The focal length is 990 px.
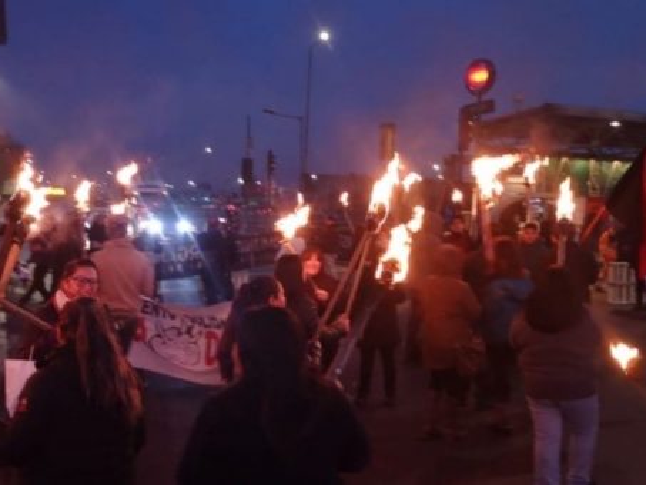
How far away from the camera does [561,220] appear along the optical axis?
25.8ft

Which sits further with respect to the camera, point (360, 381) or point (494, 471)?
point (360, 381)

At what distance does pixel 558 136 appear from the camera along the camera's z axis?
32.0 metres

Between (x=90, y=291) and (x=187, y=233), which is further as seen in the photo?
(x=187, y=233)

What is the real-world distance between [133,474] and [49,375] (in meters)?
0.53

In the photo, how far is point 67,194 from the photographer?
19500 millimetres

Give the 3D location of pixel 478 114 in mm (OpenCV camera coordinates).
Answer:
(1849, -1520, 11857)

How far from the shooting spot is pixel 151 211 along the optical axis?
25.3 meters

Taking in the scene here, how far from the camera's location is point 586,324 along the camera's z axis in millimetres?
5999

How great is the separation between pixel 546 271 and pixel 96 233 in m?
10.3

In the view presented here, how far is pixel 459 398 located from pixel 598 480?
1.45m

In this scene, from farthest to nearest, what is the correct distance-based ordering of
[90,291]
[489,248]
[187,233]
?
[187,233] → [489,248] → [90,291]

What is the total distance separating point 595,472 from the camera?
7.46 m

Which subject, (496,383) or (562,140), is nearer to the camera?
(496,383)

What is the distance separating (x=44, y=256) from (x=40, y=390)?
13476 mm

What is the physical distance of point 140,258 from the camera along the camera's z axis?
28.6 feet

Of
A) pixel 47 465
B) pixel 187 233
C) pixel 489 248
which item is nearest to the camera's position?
pixel 47 465

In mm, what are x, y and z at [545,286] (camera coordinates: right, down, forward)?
(1301, 255, 5838)

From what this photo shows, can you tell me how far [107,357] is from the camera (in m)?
3.57

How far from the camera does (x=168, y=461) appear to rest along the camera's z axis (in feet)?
24.9

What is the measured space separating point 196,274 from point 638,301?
7.76m

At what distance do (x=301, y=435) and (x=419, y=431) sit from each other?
578 cm

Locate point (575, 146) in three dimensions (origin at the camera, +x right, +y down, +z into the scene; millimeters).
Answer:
(8242, -3145, 32633)
